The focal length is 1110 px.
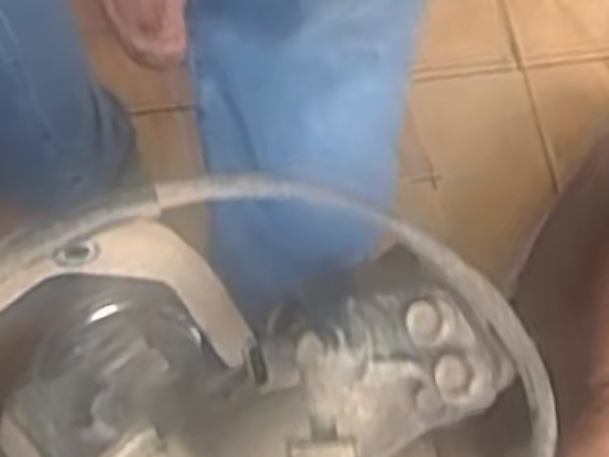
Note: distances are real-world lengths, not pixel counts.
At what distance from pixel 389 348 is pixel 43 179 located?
0.545 metres

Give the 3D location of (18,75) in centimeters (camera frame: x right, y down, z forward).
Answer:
(-19.1, -10.1, 74.4)

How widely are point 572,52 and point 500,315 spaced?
79.3cm

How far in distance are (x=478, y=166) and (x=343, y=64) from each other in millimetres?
394

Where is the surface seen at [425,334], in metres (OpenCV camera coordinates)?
(0.030, 0.026, 0.275)

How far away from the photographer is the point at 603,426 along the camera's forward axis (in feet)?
0.857

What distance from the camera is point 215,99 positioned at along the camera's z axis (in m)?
0.662

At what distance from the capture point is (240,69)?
62.6 centimetres

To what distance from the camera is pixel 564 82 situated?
3.264ft

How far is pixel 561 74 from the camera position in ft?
3.279

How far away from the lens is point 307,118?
2.044 feet

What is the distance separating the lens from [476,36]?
40.42 inches

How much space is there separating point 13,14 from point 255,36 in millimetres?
210

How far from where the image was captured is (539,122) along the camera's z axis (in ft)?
3.202

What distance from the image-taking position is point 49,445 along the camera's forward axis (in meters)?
0.274

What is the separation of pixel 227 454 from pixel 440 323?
7.2cm

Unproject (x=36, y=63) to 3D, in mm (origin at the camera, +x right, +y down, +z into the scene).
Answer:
(-183, -112, 763)
